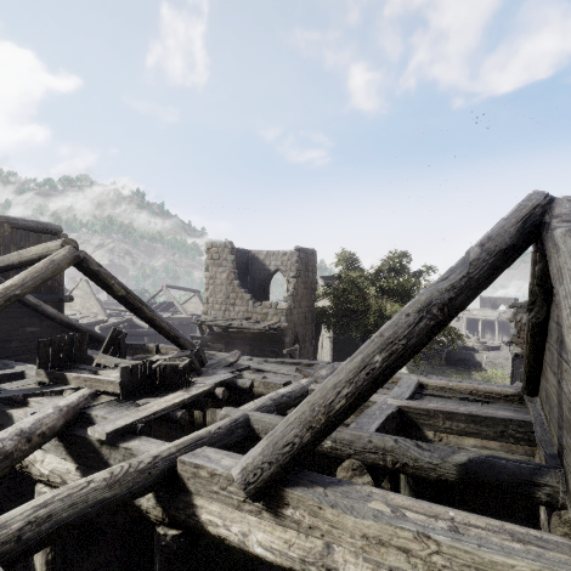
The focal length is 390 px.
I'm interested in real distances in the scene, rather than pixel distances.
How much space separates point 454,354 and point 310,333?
27076 mm

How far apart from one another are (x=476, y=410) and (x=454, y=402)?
1.19m

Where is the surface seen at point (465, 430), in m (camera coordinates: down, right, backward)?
(2.52, 3.13, -6.92)

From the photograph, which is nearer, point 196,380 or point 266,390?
point 196,380

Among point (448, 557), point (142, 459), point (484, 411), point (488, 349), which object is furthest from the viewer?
point (488, 349)

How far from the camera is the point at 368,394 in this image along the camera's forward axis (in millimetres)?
4228

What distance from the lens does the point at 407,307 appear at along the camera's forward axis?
4424 mm

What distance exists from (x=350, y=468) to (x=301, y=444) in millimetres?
1740

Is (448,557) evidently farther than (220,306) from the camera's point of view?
No

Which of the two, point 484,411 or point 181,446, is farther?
point 484,411

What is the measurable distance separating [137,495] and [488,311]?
68.2 m

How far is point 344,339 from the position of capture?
38.2m

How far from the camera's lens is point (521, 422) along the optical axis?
653 cm

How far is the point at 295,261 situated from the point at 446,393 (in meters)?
17.2

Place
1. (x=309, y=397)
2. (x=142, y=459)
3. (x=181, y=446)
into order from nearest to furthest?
(x=309, y=397), (x=142, y=459), (x=181, y=446)

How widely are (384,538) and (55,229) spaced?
1665 centimetres

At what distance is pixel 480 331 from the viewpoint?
203 feet

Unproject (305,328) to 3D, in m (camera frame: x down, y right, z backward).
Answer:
(3.01, 1.39, -27.54)

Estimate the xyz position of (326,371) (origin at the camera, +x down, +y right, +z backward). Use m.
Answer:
(2.16, 1.02, -9.96)

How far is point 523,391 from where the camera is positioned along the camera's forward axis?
826cm

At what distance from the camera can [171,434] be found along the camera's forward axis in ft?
44.9

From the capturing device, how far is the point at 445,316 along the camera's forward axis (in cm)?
430

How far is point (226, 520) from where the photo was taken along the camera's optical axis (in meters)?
4.42
